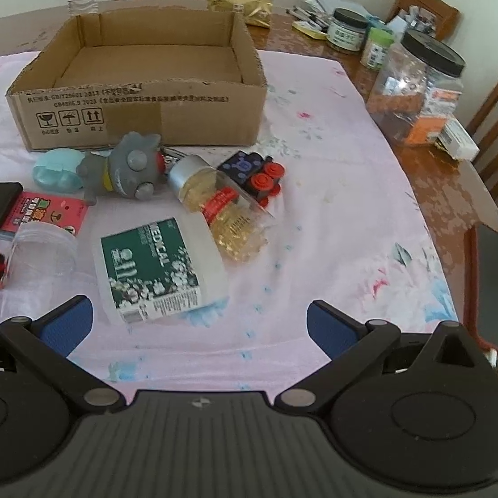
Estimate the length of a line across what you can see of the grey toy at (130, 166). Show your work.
Real size: about 7.4 cm
Edge pixels: (76, 171), (163, 163)
Apparent size = sqrt((163 - 76)^2 + (171 - 163)^2) = 87 px
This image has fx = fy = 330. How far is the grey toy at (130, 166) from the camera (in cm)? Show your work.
Distance from the camera = focal length * real size / apparent size = 330 * 7.4 / 87 = 28.1 cm
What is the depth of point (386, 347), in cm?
7.1
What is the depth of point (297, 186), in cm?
31.6
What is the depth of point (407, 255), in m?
0.275
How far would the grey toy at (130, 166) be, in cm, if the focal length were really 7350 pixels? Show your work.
Distance from the camera = focal length * real size / apparent size = 7350 * 7.4 / 87 = 625.2 cm
